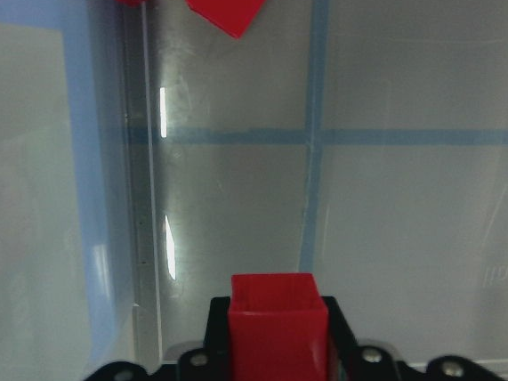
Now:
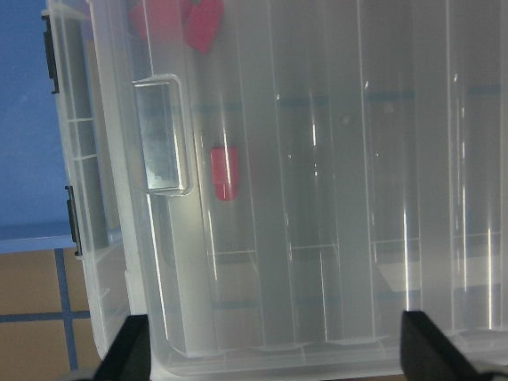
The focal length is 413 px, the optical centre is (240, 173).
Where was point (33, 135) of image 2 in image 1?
out of view
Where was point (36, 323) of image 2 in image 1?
out of view
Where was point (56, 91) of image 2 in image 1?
out of view
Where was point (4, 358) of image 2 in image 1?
out of view
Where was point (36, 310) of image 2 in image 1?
out of view
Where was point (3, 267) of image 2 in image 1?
out of view
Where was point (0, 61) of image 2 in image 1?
out of view
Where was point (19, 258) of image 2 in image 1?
out of view
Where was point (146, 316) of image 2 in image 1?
on the gripper
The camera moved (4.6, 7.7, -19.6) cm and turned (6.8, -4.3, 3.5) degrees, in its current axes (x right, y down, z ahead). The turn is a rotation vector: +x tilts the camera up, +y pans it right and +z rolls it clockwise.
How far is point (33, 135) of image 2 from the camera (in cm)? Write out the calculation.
Match in image 1: out of view, so can't triangulate
Depth ≈ 45.9 cm
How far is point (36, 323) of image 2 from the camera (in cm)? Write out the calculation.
Match in image 1: out of view, so can't triangulate
Depth ≈ 49.9 cm
